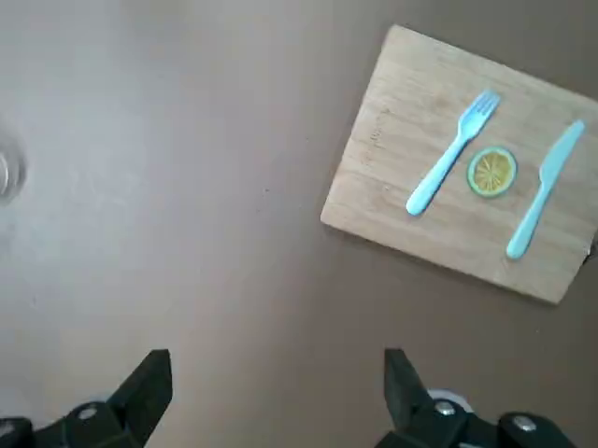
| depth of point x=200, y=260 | 18.9 inches. |
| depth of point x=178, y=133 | 17.5 inches. |
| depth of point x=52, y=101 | 17.3 inches. |
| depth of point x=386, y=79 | 16.3 inches. |
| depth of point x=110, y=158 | 17.9 inches. |
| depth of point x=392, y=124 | 16.7 inches. |
